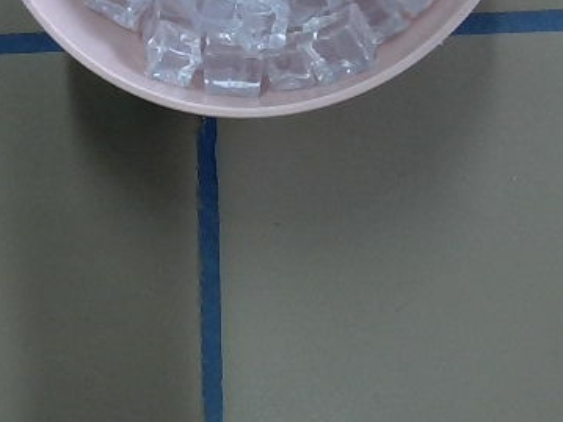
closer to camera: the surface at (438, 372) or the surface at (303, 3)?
the surface at (303, 3)
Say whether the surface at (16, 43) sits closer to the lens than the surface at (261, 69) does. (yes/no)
no
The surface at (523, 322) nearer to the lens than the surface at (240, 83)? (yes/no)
no
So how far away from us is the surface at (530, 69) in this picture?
35.5 cm
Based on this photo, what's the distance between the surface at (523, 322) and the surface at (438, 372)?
4.7 cm
